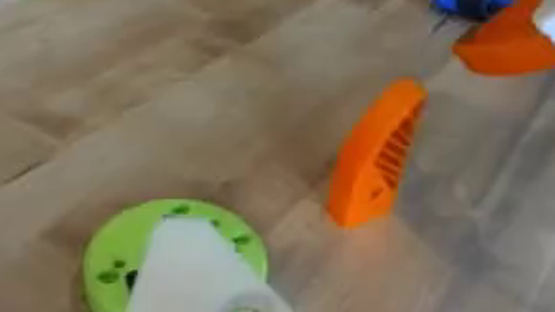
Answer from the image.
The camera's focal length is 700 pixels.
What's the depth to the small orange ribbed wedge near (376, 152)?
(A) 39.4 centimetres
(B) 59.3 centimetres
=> (A) 39.4 centimetres
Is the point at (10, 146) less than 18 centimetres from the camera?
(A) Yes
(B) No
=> (B) No
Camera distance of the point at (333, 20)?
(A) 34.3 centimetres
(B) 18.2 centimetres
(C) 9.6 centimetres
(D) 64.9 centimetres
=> (D) 64.9 centimetres
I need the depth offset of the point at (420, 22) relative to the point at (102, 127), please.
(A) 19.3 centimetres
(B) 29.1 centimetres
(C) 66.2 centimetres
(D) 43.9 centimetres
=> (A) 19.3 centimetres
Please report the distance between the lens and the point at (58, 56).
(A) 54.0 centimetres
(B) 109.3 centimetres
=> (A) 54.0 centimetres
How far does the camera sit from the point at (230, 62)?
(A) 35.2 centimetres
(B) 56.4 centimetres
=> (B) 56.4 centimetres
